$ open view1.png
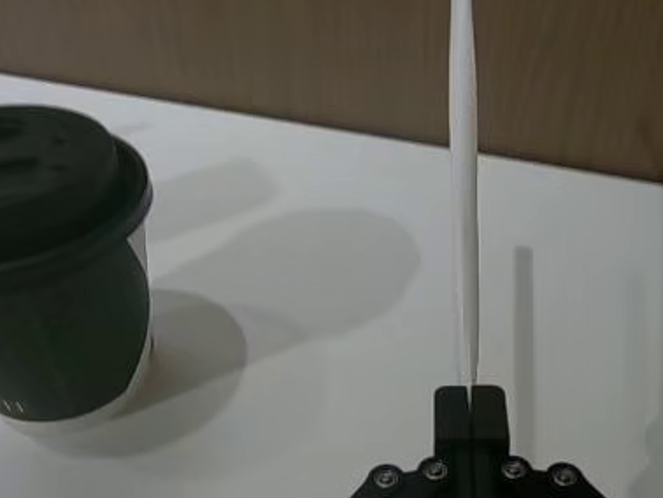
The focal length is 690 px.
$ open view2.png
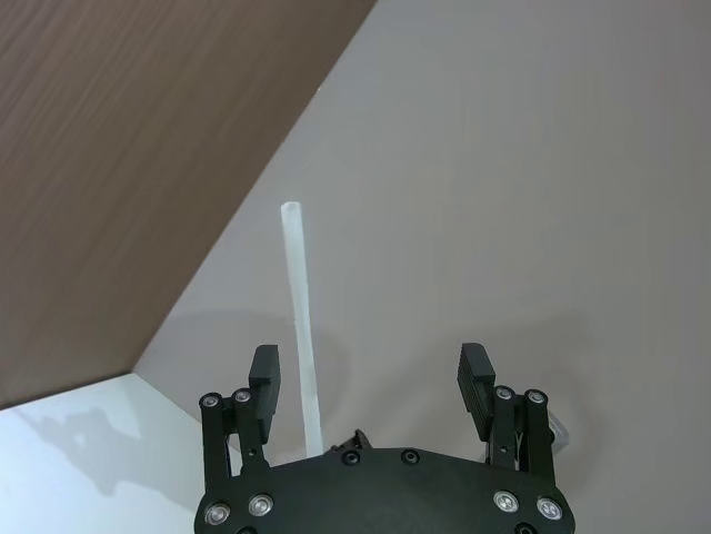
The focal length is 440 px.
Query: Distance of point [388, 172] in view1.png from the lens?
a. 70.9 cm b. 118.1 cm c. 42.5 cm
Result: c
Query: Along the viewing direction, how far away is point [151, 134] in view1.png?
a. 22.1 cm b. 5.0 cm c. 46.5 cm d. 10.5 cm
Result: c
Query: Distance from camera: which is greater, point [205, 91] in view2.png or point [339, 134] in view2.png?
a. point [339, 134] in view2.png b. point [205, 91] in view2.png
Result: a
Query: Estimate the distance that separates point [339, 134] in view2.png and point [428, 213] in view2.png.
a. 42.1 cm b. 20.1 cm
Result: b
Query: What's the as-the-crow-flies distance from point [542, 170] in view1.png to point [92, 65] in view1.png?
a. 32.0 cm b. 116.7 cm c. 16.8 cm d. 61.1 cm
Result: a
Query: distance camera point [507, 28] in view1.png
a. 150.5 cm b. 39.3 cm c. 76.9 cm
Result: b
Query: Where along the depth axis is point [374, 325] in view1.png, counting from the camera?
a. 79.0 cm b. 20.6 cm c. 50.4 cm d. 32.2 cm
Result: d
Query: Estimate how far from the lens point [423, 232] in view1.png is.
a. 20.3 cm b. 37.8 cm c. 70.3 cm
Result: b
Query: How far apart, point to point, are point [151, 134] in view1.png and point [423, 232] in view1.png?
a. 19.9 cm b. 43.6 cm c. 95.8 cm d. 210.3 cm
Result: a
